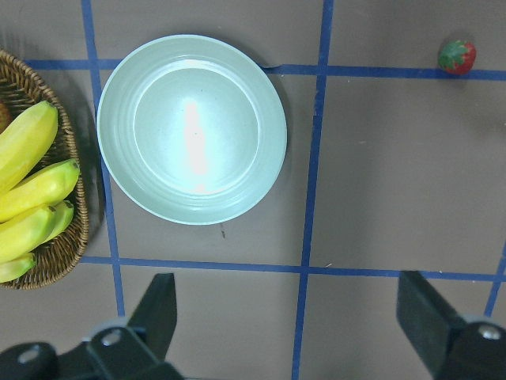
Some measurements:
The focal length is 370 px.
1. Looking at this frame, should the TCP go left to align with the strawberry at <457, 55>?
no
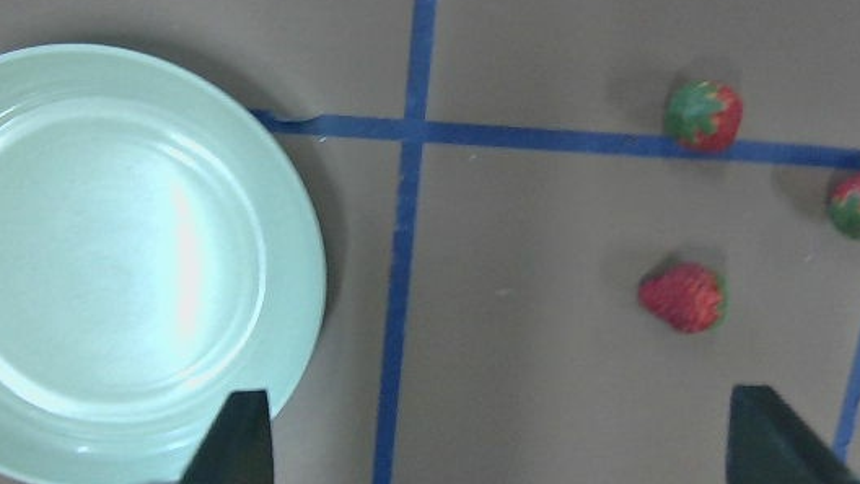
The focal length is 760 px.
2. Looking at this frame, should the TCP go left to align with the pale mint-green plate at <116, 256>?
yes
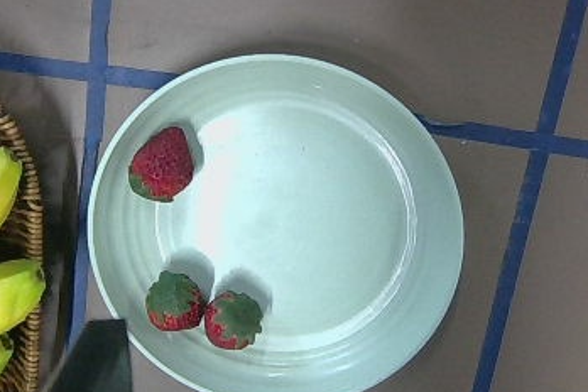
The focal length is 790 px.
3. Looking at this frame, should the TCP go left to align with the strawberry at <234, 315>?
yes
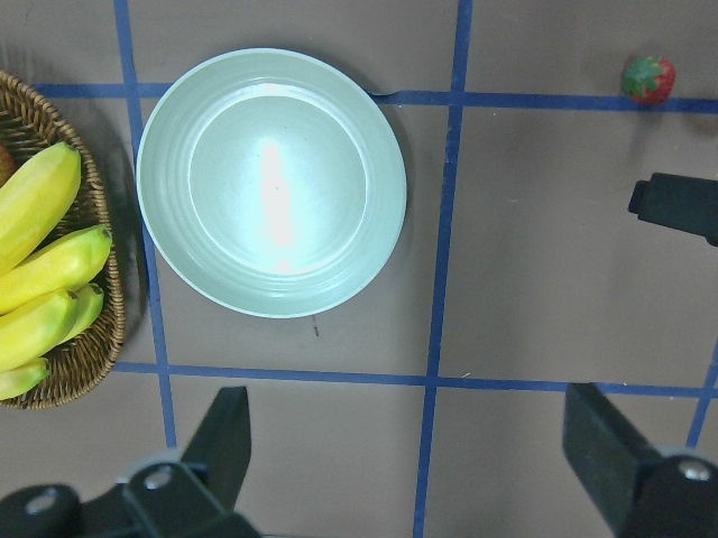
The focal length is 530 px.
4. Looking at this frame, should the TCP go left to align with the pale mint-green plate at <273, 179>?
yes
